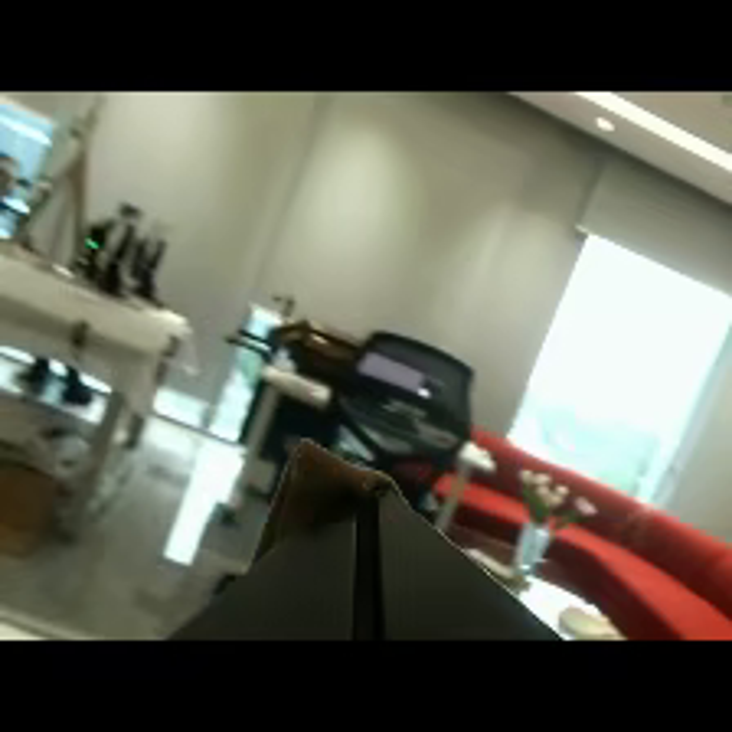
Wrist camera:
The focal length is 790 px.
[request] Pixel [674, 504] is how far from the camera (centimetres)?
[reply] 348.4 centimetres
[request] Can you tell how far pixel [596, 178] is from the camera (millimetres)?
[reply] 3270 millimetres
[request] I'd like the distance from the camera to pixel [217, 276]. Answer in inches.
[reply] 123.0 inches
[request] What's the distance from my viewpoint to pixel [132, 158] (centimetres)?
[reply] 302.8 centimetres
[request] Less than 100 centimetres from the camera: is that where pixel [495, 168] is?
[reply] no
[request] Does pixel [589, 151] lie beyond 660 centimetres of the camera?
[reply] no
